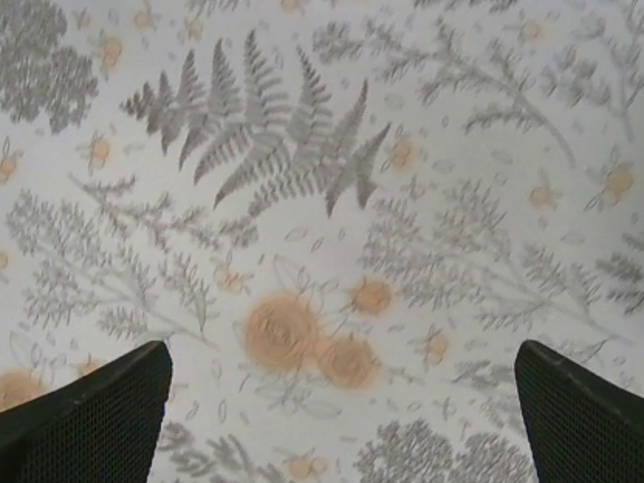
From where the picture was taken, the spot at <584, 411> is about 0.103 metres away.
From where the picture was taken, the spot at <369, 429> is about 0.337 metres away.
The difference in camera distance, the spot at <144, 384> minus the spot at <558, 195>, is -0.195 metres.
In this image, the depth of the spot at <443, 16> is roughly 0.338 metres.
